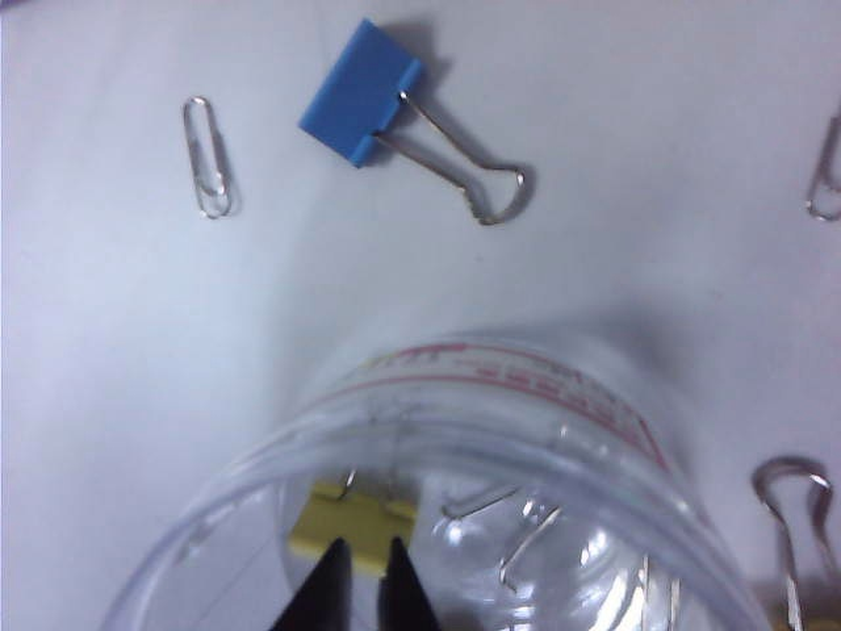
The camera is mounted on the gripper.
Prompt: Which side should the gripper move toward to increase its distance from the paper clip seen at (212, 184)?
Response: right

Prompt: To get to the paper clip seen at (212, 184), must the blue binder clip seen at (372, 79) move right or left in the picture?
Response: left

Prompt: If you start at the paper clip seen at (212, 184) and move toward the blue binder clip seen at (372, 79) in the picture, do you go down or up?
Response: up

